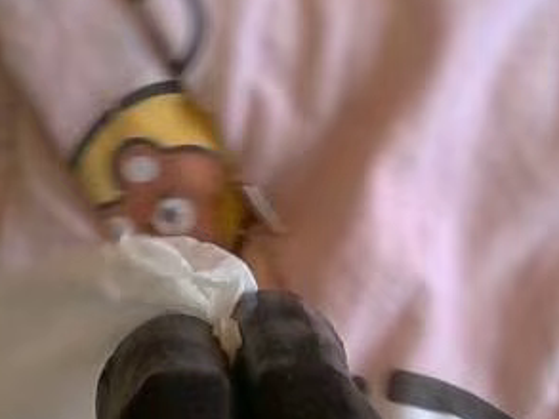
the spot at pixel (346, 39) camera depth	10 in
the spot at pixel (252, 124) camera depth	10 in
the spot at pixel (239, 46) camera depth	9 in
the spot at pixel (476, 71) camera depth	10 in
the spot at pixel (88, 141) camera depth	9 in
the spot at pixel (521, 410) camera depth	10 in
